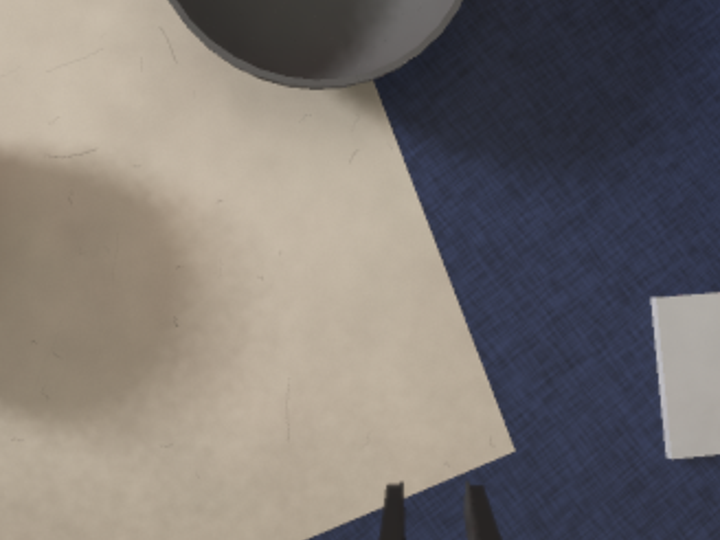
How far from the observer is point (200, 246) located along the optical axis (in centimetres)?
37.7

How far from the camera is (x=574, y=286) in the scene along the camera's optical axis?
0.392 m

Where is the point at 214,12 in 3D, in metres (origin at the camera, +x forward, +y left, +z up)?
(0.365, 0.065, 0.115)

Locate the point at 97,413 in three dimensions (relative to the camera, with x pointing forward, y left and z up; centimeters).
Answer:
(37.1, 11.6, -6.4)

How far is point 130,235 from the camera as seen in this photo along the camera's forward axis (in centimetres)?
37.5

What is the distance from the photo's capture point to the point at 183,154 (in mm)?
378

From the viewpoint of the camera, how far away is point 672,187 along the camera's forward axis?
1.306ft

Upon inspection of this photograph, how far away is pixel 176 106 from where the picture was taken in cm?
37.9

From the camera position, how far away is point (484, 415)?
38.6 cm

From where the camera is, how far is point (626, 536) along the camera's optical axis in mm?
390

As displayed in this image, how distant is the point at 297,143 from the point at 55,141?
0.108 meters

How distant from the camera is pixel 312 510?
37.8 centimetres

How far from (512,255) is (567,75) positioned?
3.64 inches

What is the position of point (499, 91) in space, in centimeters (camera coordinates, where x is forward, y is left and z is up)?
(39.2, -6.7, 8.6)
